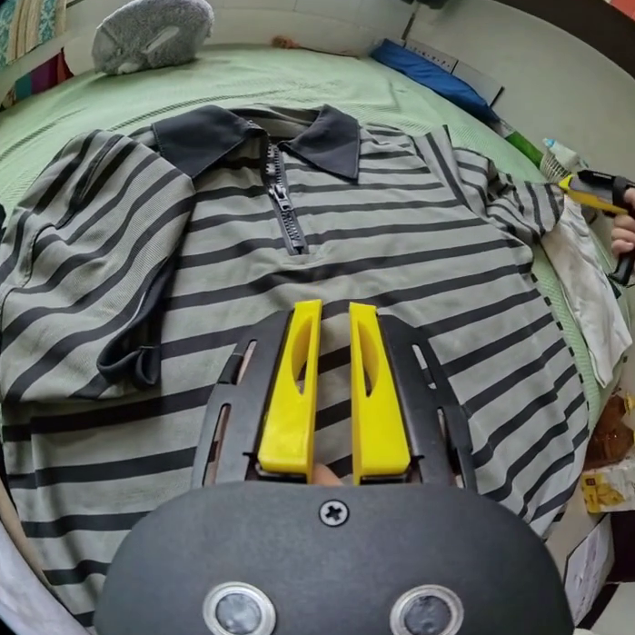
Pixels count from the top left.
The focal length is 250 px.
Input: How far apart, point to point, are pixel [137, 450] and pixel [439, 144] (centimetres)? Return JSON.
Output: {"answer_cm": 47.7}
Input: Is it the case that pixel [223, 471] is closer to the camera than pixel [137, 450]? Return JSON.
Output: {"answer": true}
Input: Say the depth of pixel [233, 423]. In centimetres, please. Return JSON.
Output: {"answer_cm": 7.2}
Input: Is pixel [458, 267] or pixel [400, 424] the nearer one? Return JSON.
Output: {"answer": "pixel [400, 424]"}
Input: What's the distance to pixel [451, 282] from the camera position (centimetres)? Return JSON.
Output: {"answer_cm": 20.6}
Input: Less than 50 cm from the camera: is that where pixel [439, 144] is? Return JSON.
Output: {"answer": true}
